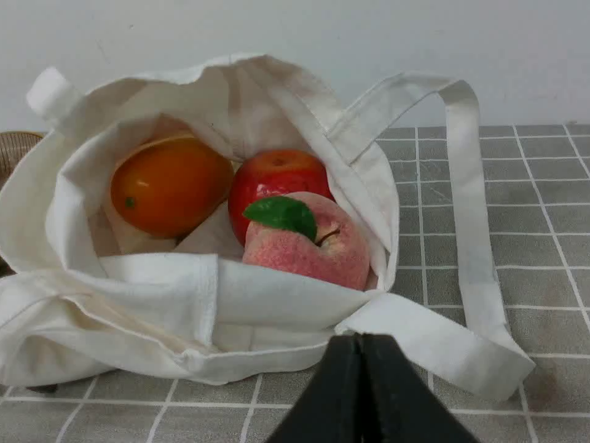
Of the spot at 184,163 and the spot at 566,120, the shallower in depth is the spot at 184,163.
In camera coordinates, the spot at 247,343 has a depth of 29.0 cm.
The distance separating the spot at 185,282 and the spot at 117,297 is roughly 3.3 cm.
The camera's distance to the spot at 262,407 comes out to 28.5 cm.
